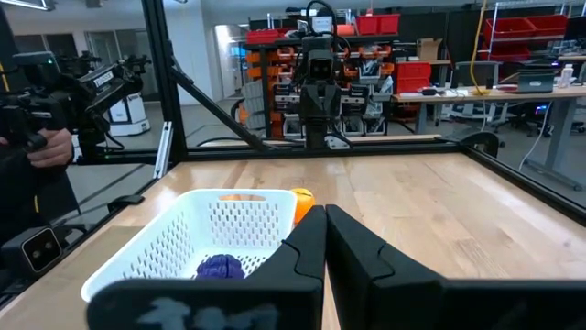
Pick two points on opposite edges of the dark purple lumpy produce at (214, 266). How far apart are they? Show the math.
Physical size ≈ 4.5 cm
Endpoints: (197, 267), (241, 266)
Size in the image = √((241 - 197)² + (267 - 266)²) = 44 px
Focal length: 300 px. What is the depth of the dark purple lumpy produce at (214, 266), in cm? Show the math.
Distance from the camera = focal length × physical size / size in the image = 300 × 4.5 / 44 = 30.7 cm
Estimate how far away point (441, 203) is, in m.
0.490
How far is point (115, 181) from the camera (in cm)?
266.9
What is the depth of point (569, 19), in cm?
343.7
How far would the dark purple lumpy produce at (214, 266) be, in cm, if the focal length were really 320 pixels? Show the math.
Distance from the camera = focal length × physical size / size in the image = 320 × 4.5 / 44 = 32.7 cm
